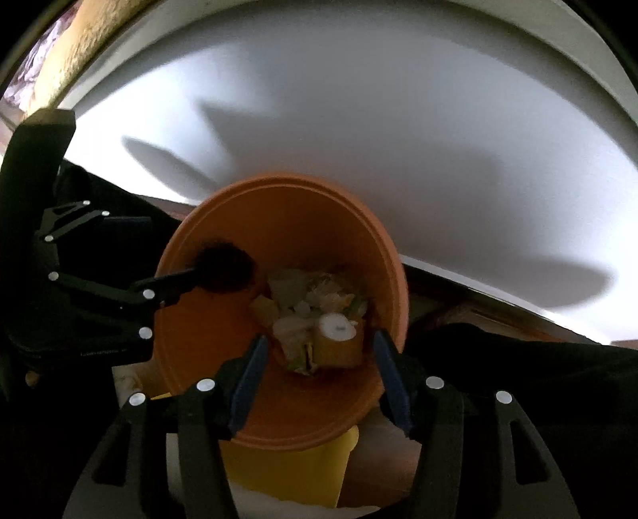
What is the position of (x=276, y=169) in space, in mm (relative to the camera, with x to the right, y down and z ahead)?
(-44, -106, 223)

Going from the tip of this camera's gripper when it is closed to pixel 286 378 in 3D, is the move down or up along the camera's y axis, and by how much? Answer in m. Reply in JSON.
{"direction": "down", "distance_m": 0.112}

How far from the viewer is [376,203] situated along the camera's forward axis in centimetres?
22.2

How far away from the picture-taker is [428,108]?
0.325 ft

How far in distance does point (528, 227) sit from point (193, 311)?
13.30 inches

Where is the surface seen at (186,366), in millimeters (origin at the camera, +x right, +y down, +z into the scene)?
(-132, 88, 203)

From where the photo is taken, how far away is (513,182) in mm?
115

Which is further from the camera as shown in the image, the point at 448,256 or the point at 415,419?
the point at 448,256

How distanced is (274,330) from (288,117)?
301 mm

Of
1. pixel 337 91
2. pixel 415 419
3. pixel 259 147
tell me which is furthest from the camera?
pixel 259 147

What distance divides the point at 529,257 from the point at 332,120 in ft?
0.729

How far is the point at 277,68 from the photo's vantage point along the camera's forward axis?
10.1 centimetres

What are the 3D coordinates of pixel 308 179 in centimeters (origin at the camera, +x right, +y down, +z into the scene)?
(-1.0, -7.8, 18.7)

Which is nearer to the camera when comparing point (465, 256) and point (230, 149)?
point (230, 149)

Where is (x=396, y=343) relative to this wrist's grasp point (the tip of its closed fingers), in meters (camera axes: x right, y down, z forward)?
(0.048, 0.006, 0.022)

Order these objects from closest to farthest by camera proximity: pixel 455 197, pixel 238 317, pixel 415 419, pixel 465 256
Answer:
pixel 415 419 < pixel 455 197 < pixel 465 256 < pixel 238 317

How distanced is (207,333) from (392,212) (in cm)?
24.3

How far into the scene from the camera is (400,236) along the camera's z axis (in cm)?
26.7

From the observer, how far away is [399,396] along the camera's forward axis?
0.078 metres

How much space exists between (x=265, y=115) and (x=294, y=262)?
223 millimetres

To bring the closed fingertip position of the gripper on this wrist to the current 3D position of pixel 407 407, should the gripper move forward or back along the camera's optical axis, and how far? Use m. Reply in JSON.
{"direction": "back", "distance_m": 0.058}

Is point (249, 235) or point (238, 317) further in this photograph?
point (238, 317)

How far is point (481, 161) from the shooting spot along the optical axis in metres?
0.116

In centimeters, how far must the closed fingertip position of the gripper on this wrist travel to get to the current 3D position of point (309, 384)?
23.1

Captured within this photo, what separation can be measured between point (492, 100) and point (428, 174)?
0.083 metres

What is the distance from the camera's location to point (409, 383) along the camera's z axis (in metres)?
0.079

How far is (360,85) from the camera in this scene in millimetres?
101
